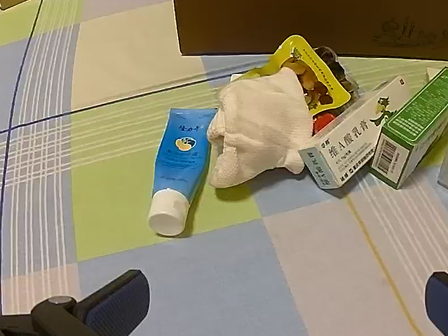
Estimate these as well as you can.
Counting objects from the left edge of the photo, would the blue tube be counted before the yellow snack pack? yes
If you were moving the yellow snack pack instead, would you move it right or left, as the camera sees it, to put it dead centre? left
